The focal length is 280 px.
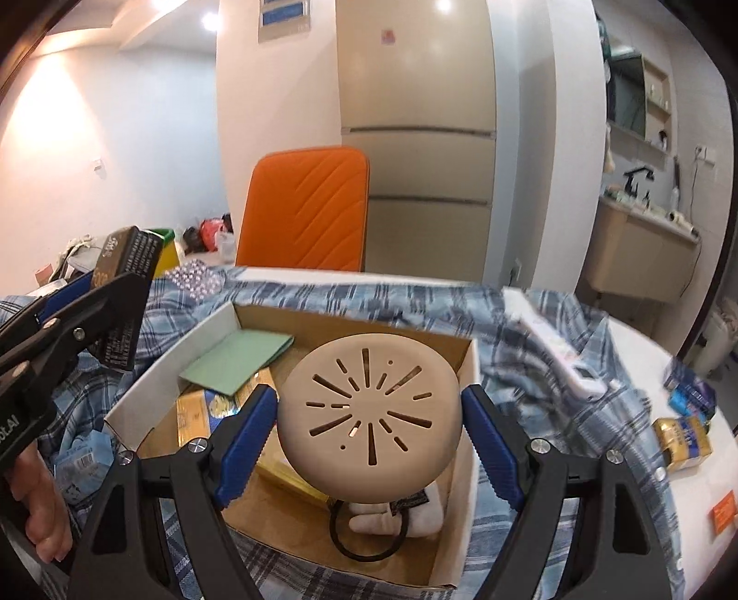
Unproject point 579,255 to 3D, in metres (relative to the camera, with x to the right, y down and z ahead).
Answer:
(0.874, -0.233, 0.924)

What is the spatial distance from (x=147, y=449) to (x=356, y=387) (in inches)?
7.60

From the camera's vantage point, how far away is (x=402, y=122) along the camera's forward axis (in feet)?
2.485

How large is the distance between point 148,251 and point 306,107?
1512mm

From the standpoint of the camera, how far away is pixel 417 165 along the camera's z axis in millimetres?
833

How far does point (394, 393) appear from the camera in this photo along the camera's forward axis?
11.4 centimetres

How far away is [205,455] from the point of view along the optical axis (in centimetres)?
6.6

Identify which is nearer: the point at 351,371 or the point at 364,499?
the point at 364,499

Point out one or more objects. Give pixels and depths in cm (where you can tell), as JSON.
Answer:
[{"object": "black pack", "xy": [140, 254], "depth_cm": 9.4}, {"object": "black ring", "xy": [369, 540]}, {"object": "blue plaid shirt", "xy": [531, 351], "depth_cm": 22.8}, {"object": "green sheet", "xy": [235, 358], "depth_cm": 22.6}, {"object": "white remote", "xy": [568, 365], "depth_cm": 19.1}, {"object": "white cloth", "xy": [415, 517], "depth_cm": 10.8}]

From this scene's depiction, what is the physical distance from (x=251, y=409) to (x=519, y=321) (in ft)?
0.938

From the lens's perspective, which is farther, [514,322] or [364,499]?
[514,322]

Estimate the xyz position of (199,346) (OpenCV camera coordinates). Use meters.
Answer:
(-0.158, 0.033, 0.228)

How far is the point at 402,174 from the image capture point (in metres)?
0.858

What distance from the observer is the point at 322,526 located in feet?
0.420

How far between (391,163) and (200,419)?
904 mm

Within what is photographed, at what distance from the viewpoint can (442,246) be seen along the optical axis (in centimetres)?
97.6

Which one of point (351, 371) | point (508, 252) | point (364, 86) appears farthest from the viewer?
point (508, 252)

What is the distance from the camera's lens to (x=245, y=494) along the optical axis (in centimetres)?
14.2
